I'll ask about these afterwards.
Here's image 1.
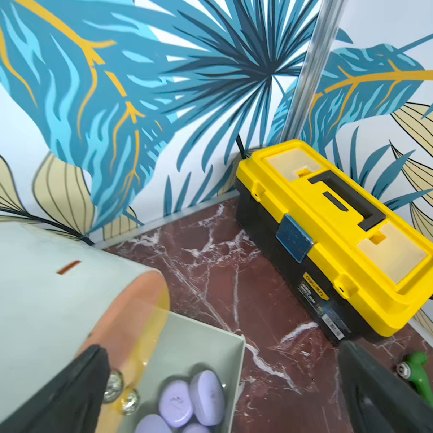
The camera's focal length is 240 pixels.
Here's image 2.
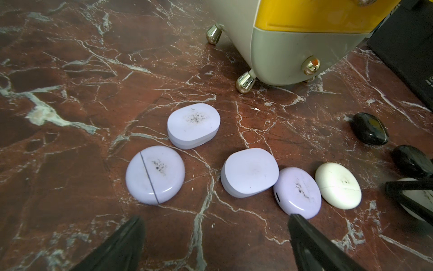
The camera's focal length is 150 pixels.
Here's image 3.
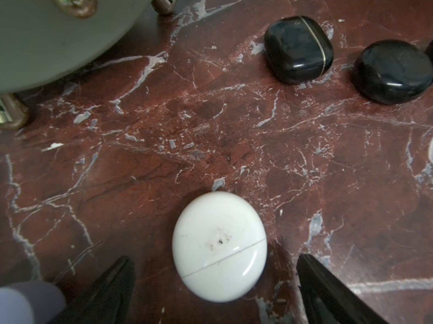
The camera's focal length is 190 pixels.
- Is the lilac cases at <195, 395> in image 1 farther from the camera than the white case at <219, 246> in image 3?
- Yes.
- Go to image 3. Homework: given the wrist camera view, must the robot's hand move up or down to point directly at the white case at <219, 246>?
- Up.
